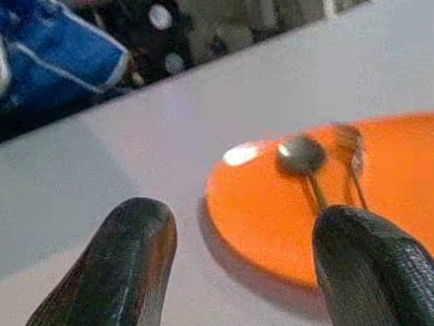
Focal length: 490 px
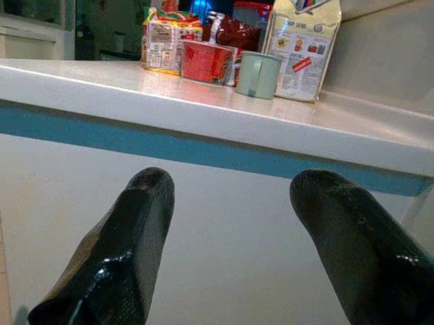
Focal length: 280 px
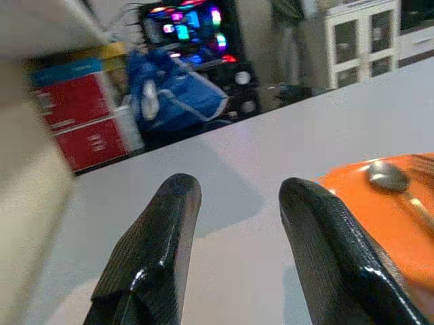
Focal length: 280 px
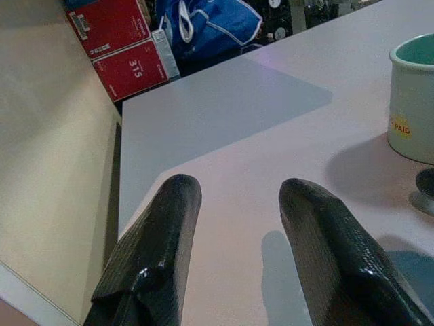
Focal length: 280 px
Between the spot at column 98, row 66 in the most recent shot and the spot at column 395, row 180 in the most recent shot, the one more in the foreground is the spot at column 395, row 180 in the most recent shot.
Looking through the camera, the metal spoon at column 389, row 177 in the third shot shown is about 33cm away.
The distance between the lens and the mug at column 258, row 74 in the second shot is 52cm.
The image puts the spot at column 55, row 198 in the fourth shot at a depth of 26cm.
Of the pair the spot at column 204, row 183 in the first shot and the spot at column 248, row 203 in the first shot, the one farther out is the spot at column 204, row 183 in the first shot.
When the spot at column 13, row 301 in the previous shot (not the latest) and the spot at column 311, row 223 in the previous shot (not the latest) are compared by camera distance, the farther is the spot at column 13, row 301 in the previous shot (not the latest).
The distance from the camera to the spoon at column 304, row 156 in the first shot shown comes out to 42cm.
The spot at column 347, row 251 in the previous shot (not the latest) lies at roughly 6cm from the camera.
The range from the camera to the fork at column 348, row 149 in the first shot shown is 42cm.
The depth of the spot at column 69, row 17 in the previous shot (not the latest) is 34cm.
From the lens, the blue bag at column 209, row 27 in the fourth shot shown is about 73cm away.
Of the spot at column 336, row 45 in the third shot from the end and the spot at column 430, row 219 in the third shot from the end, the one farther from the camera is the spot at column 336, row 45 in the third shot from the end.
